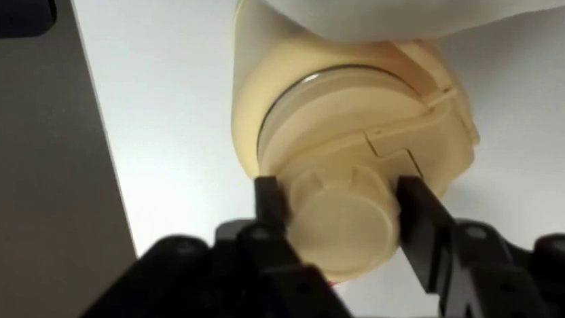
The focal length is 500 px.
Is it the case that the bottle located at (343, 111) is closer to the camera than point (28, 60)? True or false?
true

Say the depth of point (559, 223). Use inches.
21.1

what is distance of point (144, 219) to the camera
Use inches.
19.3

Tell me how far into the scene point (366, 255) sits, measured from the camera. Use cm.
16.1

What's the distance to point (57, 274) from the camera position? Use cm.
171.7

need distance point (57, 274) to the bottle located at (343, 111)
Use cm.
179.9

